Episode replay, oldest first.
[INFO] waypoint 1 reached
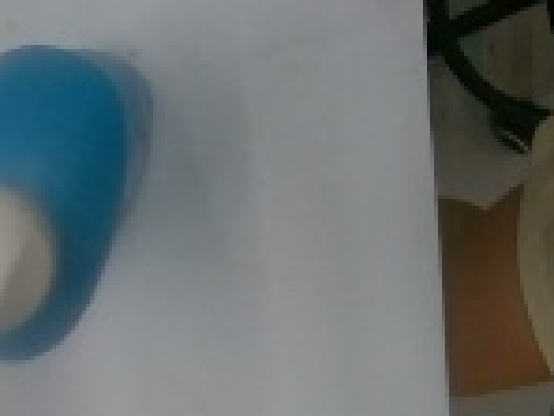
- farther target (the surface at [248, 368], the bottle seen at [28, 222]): surface at [248, 368]
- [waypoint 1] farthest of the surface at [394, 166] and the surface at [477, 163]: surface at [477, 163]
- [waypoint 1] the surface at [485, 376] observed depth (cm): 57.3
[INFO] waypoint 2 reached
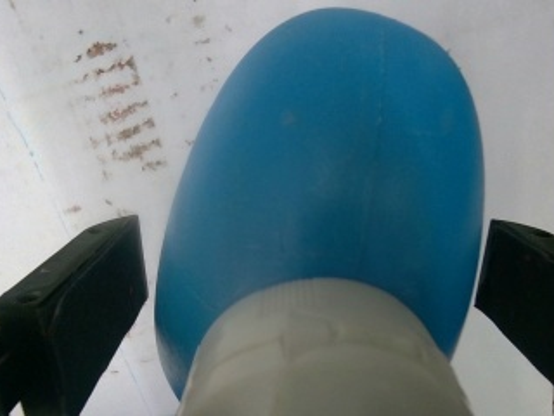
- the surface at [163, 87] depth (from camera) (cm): 20.2
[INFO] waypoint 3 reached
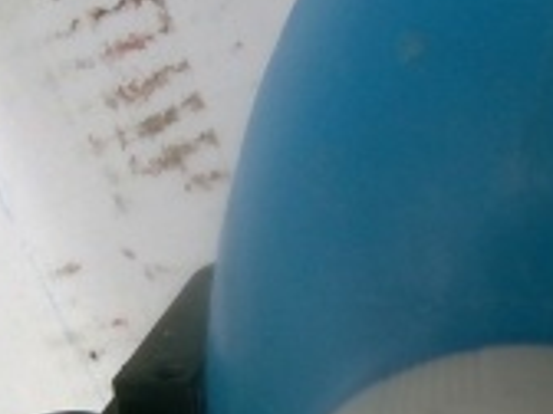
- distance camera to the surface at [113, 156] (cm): 23.2
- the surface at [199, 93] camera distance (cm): 22.1
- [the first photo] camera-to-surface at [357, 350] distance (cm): 39.2
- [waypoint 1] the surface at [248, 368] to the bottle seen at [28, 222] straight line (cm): 22.4
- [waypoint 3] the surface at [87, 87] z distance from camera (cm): 22.7
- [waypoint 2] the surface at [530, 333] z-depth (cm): 8.1
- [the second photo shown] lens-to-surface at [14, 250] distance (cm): 23.2
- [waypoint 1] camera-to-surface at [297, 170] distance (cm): 37.5
